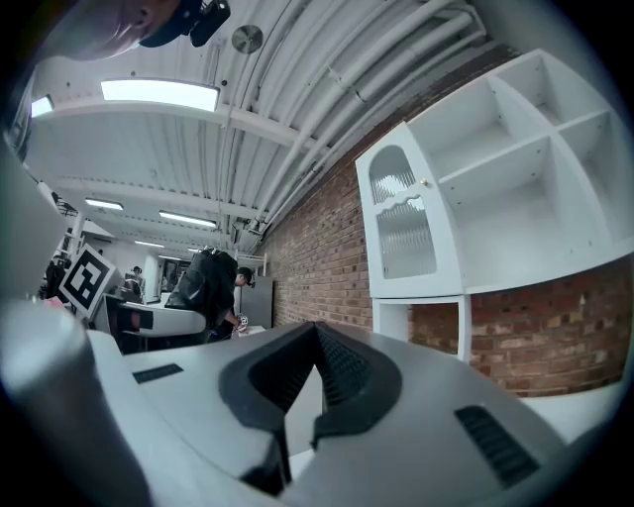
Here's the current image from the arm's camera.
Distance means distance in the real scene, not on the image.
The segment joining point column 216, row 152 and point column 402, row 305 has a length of 2.43m.
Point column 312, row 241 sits 1.55m from the camera.
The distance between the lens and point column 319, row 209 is 1.53m.
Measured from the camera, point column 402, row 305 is 0.57m away.
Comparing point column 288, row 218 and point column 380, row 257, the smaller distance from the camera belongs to point column 380, row 257.
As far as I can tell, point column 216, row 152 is 1.51m from the camera.
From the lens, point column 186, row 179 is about 1.86m away.
